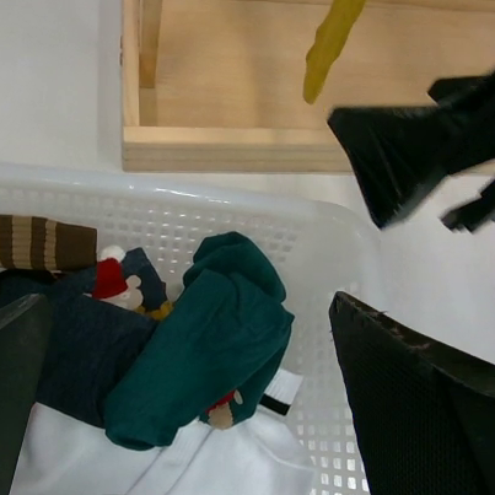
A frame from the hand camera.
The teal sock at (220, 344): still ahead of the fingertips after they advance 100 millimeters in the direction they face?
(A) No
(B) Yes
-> A
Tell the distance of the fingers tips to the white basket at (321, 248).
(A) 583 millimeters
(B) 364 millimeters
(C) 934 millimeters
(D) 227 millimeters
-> D
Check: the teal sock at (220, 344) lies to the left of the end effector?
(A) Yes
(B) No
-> B
